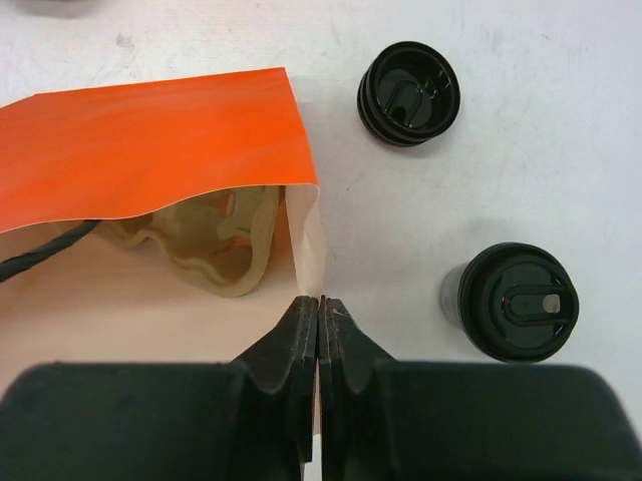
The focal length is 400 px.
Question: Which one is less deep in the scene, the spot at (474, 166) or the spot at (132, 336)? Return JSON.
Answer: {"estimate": "spot at (132, 336)"}

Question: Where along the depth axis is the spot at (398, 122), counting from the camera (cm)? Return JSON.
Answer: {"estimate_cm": 35.2}

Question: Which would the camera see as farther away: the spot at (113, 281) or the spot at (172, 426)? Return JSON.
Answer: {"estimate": "spot at (113, 281)"}

